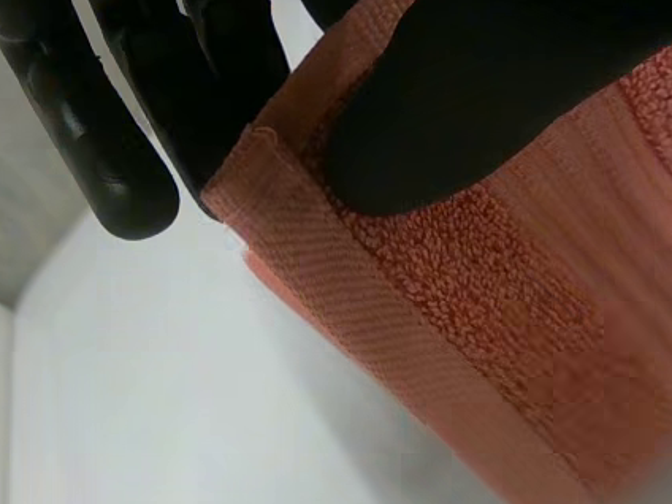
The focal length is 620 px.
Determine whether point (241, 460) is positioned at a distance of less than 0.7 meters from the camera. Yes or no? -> yes
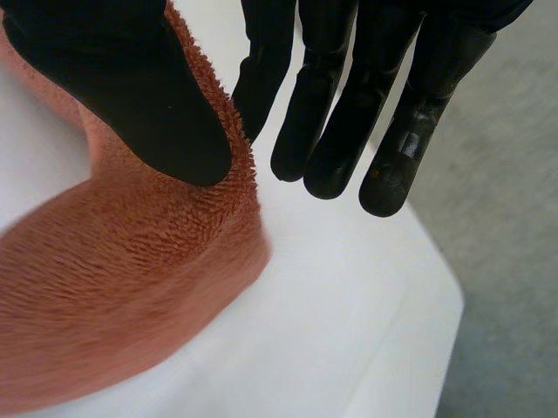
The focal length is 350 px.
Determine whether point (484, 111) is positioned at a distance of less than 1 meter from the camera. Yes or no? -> yes
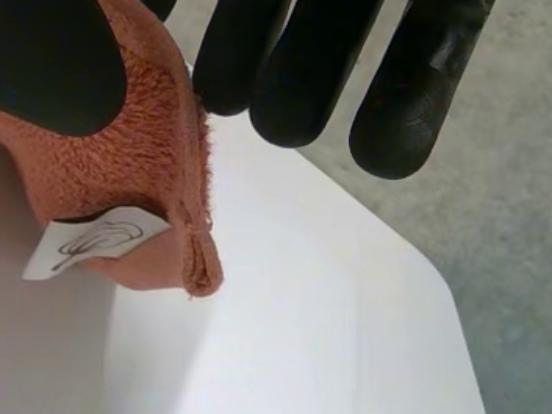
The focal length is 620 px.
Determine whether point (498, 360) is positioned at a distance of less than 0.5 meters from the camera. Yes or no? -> no
